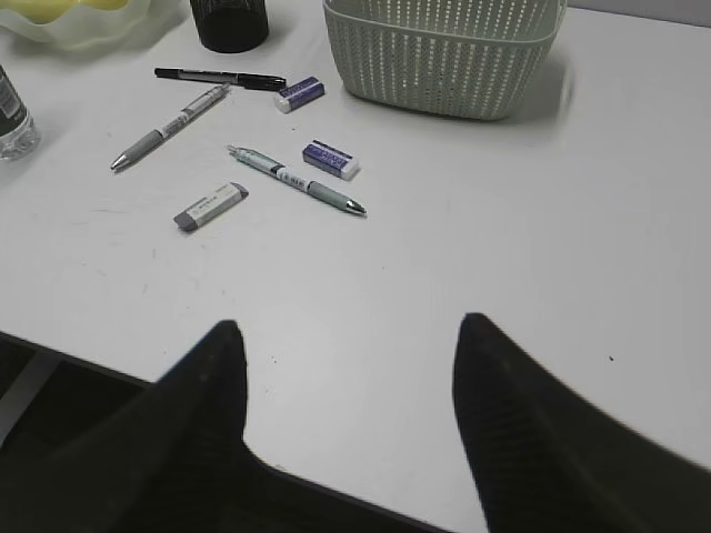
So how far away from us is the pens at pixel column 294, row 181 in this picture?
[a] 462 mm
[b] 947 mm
[a] 462 mm

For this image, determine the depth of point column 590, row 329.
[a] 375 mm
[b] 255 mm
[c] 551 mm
[a] 375 mm

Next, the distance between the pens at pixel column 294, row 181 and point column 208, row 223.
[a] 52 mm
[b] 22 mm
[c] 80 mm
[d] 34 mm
[c] 80 mm

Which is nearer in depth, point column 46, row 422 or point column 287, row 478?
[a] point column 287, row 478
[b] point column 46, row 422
[a] point column 287, row 478

